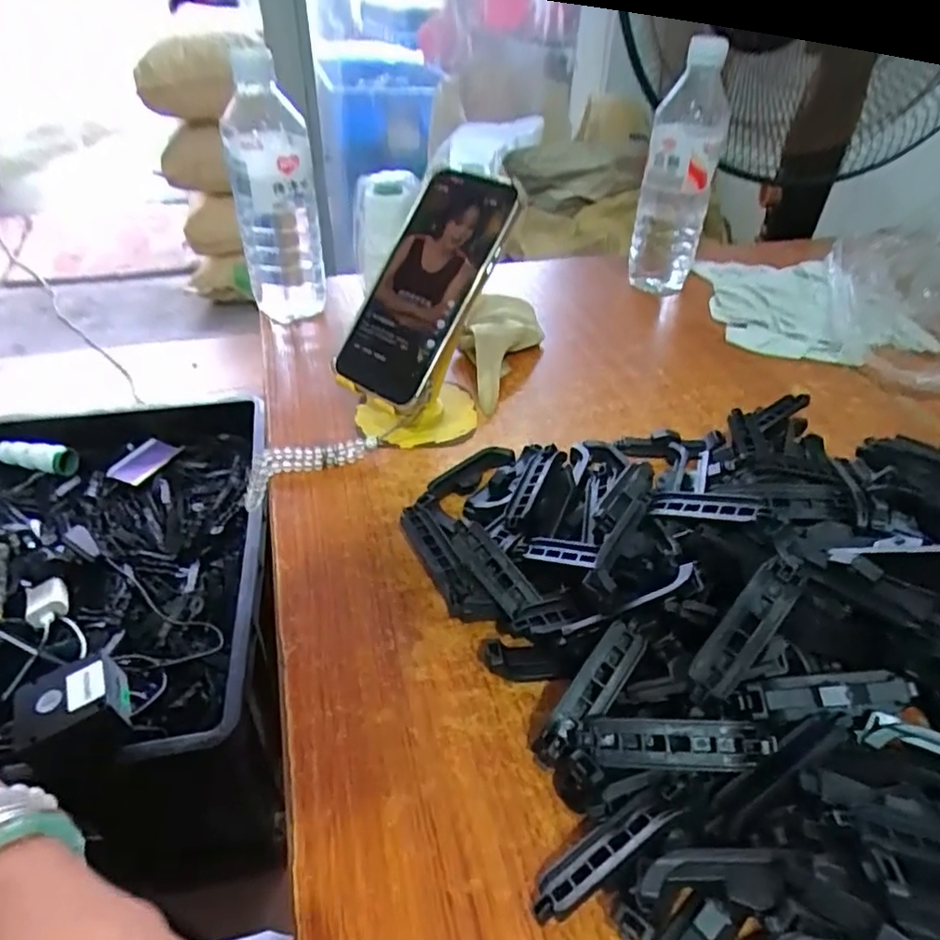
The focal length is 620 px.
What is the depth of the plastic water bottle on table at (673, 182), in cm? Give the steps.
Endpoints: (711, 35), (653, 295)
Actual size ≈ 27.0 cm
Apparent size = √((711 - 653)² + (295 - 35)²) = 266 px
Depth = focal length × actual size / apparent size = 620 × 27.0 / 266 = 62.9 cm
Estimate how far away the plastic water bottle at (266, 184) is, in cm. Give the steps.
Endpoints: (248, 46), (298, 321)
Actual size ≈ 24.8 cm
Apparent size = √((298 - 248)² + (321 - 46)²) = 280 px
Depth = focal length × actual size / apparent size = 620 × 24.8 / 280 = 54.9 cm
